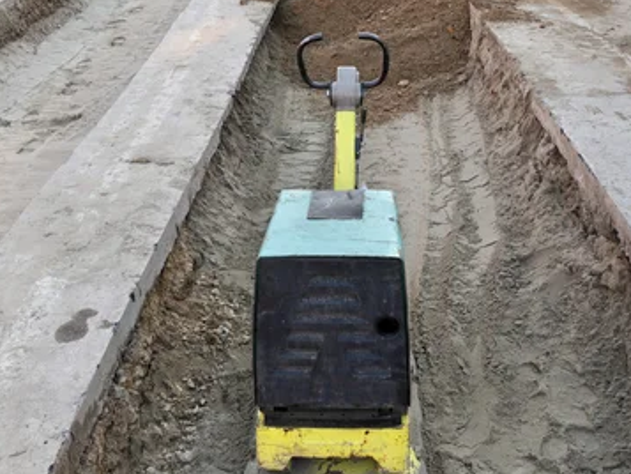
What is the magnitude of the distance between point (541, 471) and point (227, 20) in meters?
5.84

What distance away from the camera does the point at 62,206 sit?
167 inches

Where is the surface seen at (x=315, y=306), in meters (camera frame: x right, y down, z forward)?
(0.00, 0.24, 2.76)

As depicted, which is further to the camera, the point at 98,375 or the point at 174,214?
the point at 174,214

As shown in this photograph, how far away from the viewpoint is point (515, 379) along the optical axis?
3681 mm

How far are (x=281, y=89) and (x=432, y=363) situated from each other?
4.15m

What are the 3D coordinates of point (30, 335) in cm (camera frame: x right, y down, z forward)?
(-112, 39, 322)

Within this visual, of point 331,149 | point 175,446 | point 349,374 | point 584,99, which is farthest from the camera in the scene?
point 331,149

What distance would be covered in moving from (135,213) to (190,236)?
41 cm

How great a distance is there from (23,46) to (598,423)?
7.11 meters

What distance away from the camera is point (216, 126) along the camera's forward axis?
5310mm

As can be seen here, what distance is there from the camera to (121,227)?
400 cm

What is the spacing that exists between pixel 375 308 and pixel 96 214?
77.4 inches

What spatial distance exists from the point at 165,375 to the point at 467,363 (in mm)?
1419

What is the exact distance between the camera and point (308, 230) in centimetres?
284

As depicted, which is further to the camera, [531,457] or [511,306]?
[511,306]

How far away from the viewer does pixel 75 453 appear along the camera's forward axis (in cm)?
279

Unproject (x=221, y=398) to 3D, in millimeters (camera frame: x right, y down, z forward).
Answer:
(-414, 720, 3593)

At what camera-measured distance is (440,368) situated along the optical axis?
378 cm

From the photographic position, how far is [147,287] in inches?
143

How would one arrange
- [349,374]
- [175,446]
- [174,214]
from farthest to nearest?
1. [174,214]
2. [175,446]
3. [349,374]

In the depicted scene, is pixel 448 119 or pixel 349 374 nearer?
pixel 349 374

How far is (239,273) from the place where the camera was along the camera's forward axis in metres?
4.52
